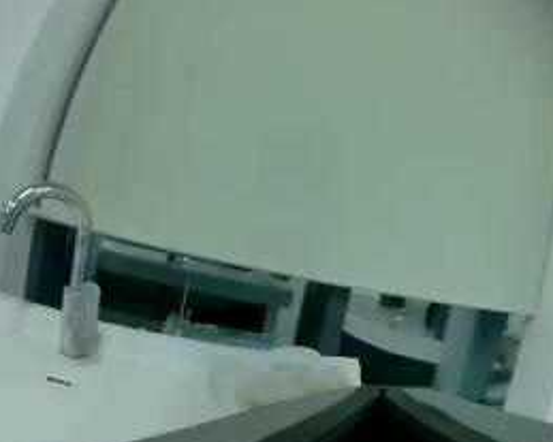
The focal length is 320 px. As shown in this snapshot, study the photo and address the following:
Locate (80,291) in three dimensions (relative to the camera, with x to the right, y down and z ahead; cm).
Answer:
(-28.5, 9.6, 45.1)

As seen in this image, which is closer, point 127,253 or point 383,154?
point 383,154

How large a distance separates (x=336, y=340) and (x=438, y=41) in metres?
0.954

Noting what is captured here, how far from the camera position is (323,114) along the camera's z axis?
31.22 inches

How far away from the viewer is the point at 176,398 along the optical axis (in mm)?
466

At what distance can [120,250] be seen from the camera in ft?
4.222

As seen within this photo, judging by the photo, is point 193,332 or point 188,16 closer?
point 188,16

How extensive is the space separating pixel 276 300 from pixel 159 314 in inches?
18.80

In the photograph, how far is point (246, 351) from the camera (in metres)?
0.561

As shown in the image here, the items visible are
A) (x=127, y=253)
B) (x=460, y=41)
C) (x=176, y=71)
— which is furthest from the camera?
(x=127, y=253)

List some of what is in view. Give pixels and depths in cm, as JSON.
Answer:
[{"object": "curved chrome tap", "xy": [82, 310], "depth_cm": 44.9}]

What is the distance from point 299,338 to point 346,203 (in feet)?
1.597

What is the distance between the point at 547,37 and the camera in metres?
0.911

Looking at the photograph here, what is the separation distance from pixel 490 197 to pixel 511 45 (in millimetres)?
599

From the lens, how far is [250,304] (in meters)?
1.339

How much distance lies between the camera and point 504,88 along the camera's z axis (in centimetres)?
87.5

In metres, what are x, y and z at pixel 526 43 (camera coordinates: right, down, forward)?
(0.897, -0.709, 0.891)

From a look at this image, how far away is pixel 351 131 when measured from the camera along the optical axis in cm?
80.4
